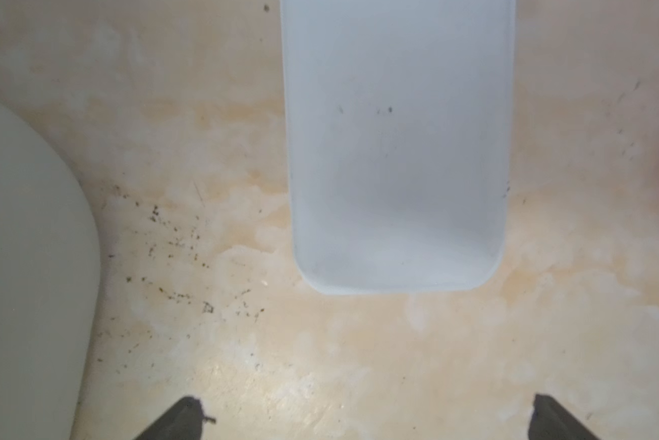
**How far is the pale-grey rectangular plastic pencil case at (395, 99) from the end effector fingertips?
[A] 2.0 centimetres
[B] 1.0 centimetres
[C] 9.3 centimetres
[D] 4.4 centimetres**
[C]

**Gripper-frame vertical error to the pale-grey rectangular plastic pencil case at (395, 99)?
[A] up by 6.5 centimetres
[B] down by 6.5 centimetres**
[A]

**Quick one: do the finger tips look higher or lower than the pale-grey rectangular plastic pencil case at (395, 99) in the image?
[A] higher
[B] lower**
[B]

